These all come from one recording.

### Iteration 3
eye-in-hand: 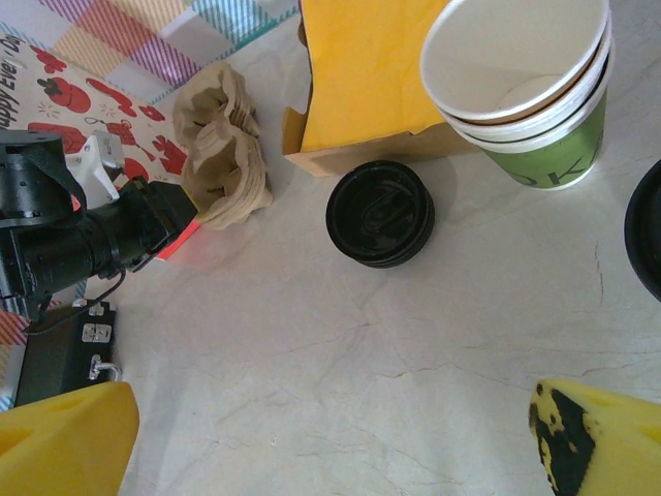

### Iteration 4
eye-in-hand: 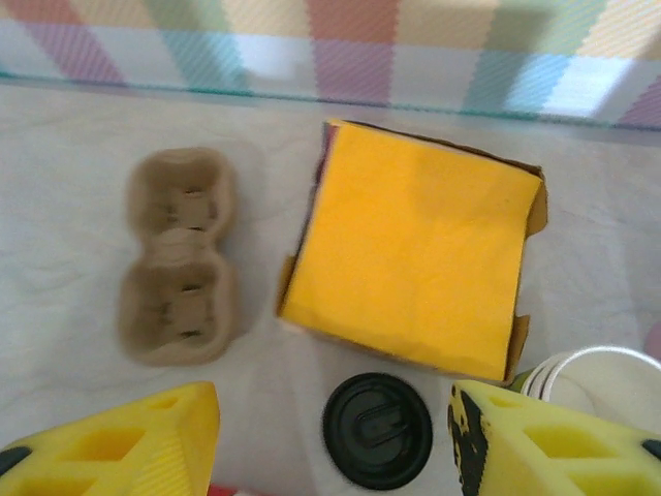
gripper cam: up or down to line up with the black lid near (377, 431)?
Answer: Down
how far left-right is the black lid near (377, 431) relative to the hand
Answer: Right by 4.2 centimeters
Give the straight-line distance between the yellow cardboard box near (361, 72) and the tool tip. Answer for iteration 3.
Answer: Approximately 37.5 centimeters
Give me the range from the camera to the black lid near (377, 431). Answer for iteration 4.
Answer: Approximately 34.3 centimeters
